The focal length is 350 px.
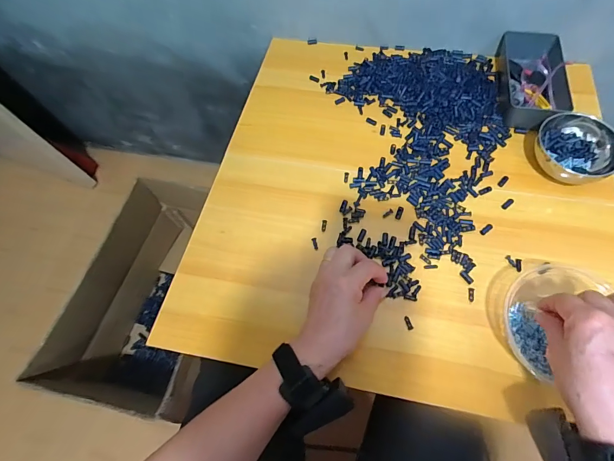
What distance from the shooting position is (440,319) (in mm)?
427

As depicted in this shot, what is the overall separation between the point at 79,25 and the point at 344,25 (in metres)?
0.60

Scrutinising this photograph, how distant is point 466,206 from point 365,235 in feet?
0.50

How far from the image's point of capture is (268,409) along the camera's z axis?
13.66 inches

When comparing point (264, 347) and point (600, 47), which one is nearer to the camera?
point (264, 347)

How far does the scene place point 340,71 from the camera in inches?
24.55

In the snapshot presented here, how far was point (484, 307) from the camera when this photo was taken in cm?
42.6

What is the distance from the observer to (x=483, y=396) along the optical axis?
38.6 centimetres

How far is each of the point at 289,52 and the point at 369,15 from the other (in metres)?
0.17

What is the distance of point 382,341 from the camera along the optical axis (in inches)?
16.51

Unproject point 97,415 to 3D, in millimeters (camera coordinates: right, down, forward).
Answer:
(-499, 442, 917)

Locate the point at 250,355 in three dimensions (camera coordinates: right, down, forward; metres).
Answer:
(-0.067, 0.150, 0.442)

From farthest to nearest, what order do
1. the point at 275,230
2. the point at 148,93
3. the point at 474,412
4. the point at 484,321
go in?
the point at 148,93 → the point at 275,230 → the point at 484,321 → the point at 474,412

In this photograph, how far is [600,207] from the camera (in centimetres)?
46.0

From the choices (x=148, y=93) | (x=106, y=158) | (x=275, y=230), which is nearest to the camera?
(x=275, y=230)

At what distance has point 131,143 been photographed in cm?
127.5

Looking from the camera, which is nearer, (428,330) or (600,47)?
(428,330)

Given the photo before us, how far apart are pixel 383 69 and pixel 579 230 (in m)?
0.40

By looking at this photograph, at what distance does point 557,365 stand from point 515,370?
10.0 cm

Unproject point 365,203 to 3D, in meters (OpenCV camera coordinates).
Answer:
(0.088, -0.040, 0.506)

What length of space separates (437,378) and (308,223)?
25.5 cm

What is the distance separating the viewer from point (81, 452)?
901 mm

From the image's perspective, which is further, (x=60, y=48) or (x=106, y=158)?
(x=106, y=158)
